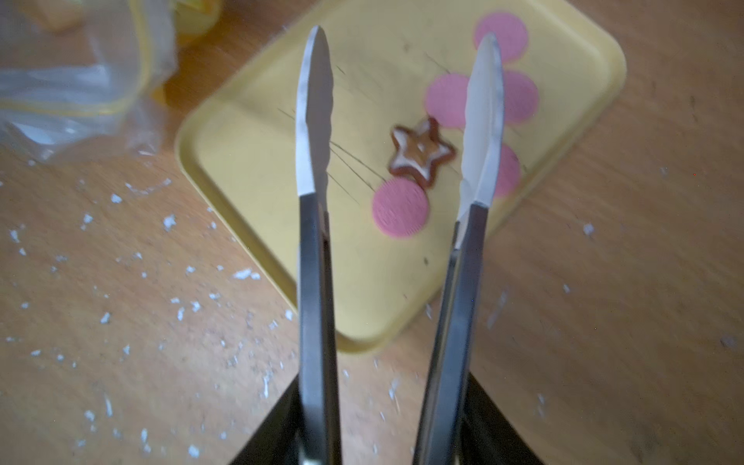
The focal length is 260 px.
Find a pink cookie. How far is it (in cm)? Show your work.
Location: (399, 200)
Edge pixels: (400, 177), (400, 237)
Apparent span = 237 - 177 = 60 px
Real span ~ 4.3 cm
Distance = focal length * real span / apparent span = 260 * 4.3 / 60 = 18.6 cm
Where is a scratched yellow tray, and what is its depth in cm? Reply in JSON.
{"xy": [393, 41], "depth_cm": 21.8}
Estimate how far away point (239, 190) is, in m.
0.20
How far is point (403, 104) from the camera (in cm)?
20.8
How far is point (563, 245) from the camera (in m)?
0.19
